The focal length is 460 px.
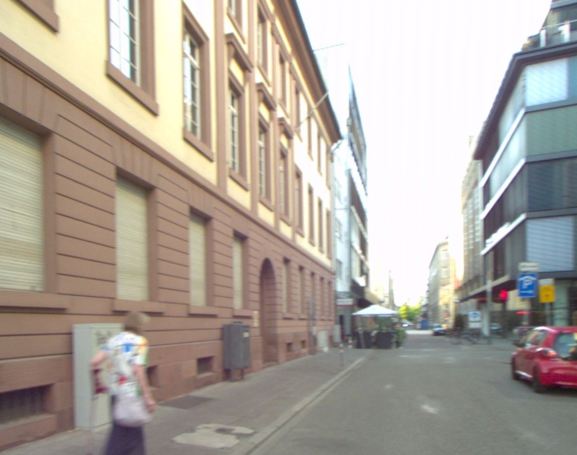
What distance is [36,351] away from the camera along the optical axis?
5.16 meters

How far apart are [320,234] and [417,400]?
17.8m

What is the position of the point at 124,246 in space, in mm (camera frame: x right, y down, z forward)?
(-2887, 309, 7761)

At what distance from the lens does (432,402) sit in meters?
9.26

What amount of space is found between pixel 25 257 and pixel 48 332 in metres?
1.01

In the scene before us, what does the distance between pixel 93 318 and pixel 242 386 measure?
5493mm

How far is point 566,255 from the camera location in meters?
28.8

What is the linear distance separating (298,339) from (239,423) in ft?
40.2

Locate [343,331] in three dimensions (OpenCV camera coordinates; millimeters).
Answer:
(4076, 7948, 35000)

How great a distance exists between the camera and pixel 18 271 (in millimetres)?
5331

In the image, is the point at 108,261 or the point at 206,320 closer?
the point at 108,261

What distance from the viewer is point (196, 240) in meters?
10.8

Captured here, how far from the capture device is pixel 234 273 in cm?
1184

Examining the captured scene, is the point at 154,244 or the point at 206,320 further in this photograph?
the point at 206,320

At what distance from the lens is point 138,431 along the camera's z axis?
3613 mm

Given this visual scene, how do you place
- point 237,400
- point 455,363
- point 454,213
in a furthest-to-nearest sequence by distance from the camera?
point 454,213 > point 455,363 > point 237,400

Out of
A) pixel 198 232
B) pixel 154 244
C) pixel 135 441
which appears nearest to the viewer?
pixel 135 441

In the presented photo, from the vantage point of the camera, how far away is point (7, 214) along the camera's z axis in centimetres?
540

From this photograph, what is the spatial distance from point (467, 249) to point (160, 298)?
190 feet

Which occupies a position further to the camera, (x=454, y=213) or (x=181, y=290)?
(x=454, y=213)

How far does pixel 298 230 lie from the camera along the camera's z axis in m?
20.6

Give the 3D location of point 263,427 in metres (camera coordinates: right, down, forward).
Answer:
(-0.40, 3.19, 6.88)

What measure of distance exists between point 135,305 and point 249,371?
14.5 ft
